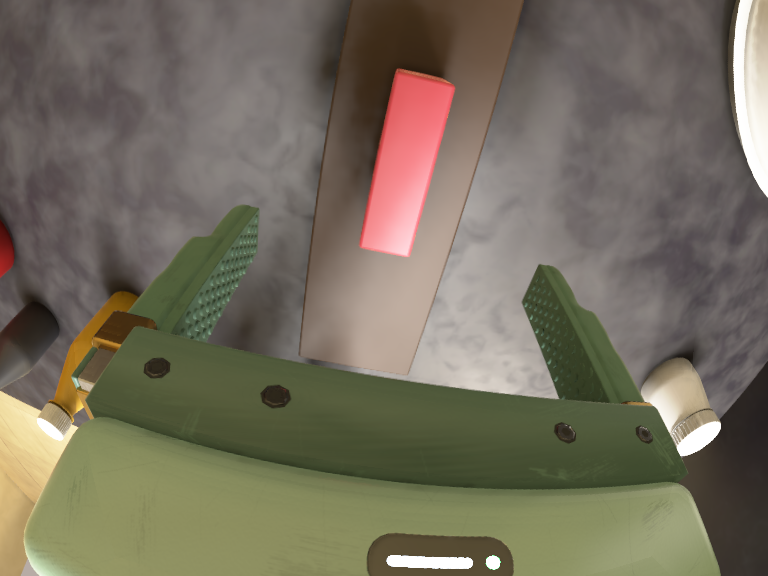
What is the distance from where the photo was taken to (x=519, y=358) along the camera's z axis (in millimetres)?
347

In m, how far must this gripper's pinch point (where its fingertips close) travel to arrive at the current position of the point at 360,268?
0.140

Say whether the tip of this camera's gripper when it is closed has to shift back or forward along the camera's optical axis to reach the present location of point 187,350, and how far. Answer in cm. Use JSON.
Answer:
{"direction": "back", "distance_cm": 9.0}

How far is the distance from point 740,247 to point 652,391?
0.175 metres

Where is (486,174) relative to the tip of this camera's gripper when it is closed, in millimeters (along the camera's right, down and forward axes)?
(63, -65, 103)

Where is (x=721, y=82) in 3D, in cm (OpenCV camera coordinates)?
(25.7, -15.6, 19.5)

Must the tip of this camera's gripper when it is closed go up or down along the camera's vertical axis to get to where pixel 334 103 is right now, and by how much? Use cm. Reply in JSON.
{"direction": "up", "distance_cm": 10.1}

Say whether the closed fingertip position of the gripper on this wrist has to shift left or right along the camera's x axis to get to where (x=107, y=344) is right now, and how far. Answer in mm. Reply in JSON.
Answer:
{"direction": "left", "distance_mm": 64}

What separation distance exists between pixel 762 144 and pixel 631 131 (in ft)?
0.380

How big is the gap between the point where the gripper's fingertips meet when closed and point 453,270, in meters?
0.153

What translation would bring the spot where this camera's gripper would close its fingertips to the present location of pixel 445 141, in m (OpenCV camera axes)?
(0.033, -0.080, 0.084)

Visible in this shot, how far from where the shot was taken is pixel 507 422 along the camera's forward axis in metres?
0.063

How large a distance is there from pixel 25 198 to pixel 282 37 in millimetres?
296

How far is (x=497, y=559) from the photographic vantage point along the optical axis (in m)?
0.041

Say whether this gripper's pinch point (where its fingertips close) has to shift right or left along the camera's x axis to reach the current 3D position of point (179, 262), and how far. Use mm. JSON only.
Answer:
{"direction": "left", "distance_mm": 64}

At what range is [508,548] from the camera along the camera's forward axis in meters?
0.043

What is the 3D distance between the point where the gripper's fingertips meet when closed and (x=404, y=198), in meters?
0.066

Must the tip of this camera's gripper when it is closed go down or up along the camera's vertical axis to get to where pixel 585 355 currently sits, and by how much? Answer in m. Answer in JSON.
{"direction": "down", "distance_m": 0.032}

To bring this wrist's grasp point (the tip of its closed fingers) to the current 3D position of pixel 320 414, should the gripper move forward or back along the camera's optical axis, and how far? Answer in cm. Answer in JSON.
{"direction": "back", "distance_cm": 9.4}

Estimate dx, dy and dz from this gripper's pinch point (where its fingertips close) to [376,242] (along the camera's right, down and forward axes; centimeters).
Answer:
(-1.0, -1.3, 7.0)
